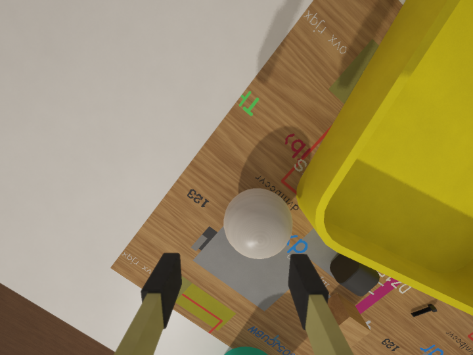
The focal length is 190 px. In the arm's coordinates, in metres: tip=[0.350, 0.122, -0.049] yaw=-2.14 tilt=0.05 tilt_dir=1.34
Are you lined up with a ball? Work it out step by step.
Ball: pixel (258, 223)
Going straight down, the gripper lands at: (238, 228)
Gap right in the image ≈ 0.014 m
Gap up in the image ≈ 0.006 m
Image right, in the arm's axes = (cos(yaw), sin(yaw)) = (cos(-2.14), sin(-2.14)) = (-0.539, -0.842)
Image up, in the arm's axes = (-sin(yaw), cos(yaw)) = (0.842, -0.539)
Move = gap right × image right + gap up × image up = 0.014 × (-0.539, -0.842) + 0.006 × (0.842, -0.539) = (-0.002, -0.015) m
New position = tip + move = (0.350, 0.122) + (-0.002, -0.015) = (0.348, 0.107) m
Distance to move = √((-0.002)² + (-0.015)²) = 0.015 m
Lined up (within 0.02 m)? 0.015 < 0.02, so yes
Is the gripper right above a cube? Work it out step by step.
Cube: pixel (348, 319)
Going straight down, the gripper lands at: (238, 228)
Gap right in the image ≈ 0.105 m
Gap up in the image ≈ -0.105 m
Image right, in the arm's axes = (cos(yaw), sin(yaw)) = (cos(-2.14), sin(-2.14)) = (-0.539, -0.842)
Image up, in the arm's axes = (-sin(yaw), cos(yaw)) = (0.842, -0.539)
Move = gap right × image right + gap up × image up = 0.105 × (-0.539, -0.842) + (-0.105) × (0.842, -0.539) = (-0.145, -0.032) m
New position = tip + move = (0.350, 0.122) + (-0.145, -0.032) = (0.205, 0.090) m
Distance to move = √((-0.145)² + (-0.032)²) = 0.148 m
Lined up (within 0.02 m)? 0.148 ≥ 0.02, so no
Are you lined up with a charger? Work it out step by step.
Charger: pixel (354, 275)
Going straight down, the gripper lands at: (238, 228)
Gap right in the image ≈ 0.103 m
Gap up in the image ≈ -0.057 m
Image right, in the arm's axes = (cos(yaw), sin(yaw)) = (cos(-2.14), sin(-2.14)) = (-0.539, -0.842)
Image up, in the arm's axes = (-sin(yaw), cos(yaw)) = (0.842, -0.539)
Move = gap right × image right + gap up × image up = 0.103 × (-0.539, -0.842) + (-0.057) × (0.842, -0.539) = (-0.104, -0.056) m
New position = tip + move = (0.350, 0.122) + (-0.104, -0.056) = (0.246, 0.066) m
Distance to move = √((-0.104)² + (-0.056)²) = 0.118 m
Lined up (within 0.02 m)? 0.118 ≥ 0.02, so no
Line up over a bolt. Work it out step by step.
Bolt: pixel (424, 310)
Going straight down, the gripper lands at: (238, 228)
Gap right in the image ≈ 0.199 m
Gap up in the image ≈ -0.117 m
Image right, in the arm's axes = (cos(yaw), sin(yaw)) = (cos(-2.14), sin(-2.14)) = (-0.539, -0.842)
Image up, in the arm's axes = (-sin(yaw), cos(yaw)) = (0.842, -0.539)
Move = gap right × image right + gap up × image up = 0.199 × (-0.539, -0.842) + (-0.117) × (0.842, -0.539) = (-0.206, -0.104) m
New position = tip + move = (0.350, 0.122) + (-0.206, -0.104) = (0.144, 0.018) m
Distance to move = √((-0.206)² + (-0.104)²) = 0.231 m
Lined up before the move (within 0.02 m)? 0.231 ≥ 0.02, so no
